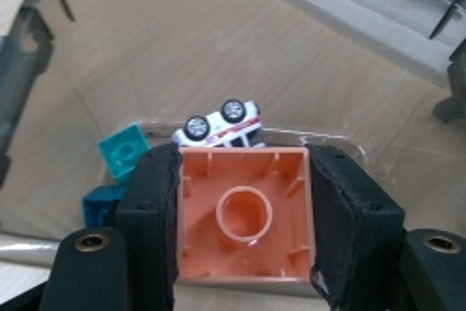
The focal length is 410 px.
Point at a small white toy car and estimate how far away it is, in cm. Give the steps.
Location: (230, 127)
Opposite edges: (187, 122), (260, 122)
Size in the image = 260 - 187 = 73 px
Real size: about 5.0 cm
Distance from the camera = focal length * real size / size in the image = 410 * 5.0 / 73 = 28.1 cm
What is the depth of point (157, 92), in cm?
30.6
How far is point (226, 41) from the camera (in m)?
0.26
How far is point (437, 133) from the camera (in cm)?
22.6
